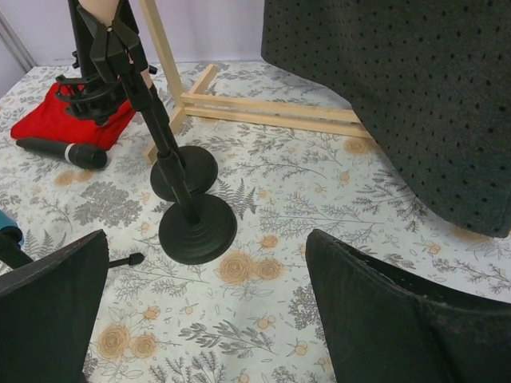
[INFO] the small tripod stand near column 199, row 227 left or right of hand: Left
[INFO] fingertip plane to the small tripod stand near column 199, row 227: 0.182 metres
